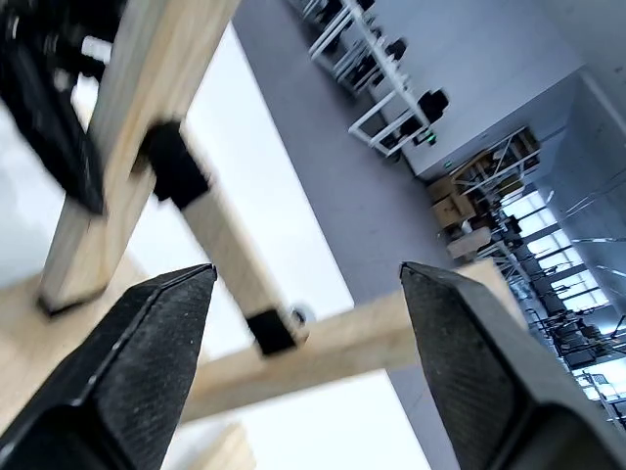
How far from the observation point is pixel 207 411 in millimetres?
167

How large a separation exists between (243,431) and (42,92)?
26.3cm

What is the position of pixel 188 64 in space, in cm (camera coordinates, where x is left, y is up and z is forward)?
(5.0, 7.9, 12.3)

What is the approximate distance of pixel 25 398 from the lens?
0.16m

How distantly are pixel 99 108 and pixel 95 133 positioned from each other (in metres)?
0.01

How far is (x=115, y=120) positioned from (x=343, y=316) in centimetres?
13.6

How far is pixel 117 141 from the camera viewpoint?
0.13 m

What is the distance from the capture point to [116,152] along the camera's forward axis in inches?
5.08

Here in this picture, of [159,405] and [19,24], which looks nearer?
[159,405]

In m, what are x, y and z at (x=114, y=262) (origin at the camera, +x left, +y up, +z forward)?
(0.127, -0.006, 0.195)

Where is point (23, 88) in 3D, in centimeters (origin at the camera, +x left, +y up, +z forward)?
(11.3, 6.6, 11.5)

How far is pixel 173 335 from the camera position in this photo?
0.07 m

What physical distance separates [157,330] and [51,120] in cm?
11.3

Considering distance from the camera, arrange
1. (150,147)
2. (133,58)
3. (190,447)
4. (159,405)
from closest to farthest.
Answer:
1. (159,405)
2. (133,58)
3. (150,147)
4. (190,447)

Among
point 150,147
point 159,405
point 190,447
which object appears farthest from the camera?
point 190,447

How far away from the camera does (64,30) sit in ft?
0.45

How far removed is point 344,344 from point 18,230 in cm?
24.1

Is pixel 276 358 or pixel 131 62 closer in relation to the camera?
pixel 131 62

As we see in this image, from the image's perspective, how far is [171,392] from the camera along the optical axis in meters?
0.07

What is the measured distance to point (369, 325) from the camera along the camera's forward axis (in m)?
0.14

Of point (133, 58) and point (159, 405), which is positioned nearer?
point (159, 405)

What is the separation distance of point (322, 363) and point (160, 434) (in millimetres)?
84

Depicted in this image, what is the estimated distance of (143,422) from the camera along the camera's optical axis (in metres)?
0.06
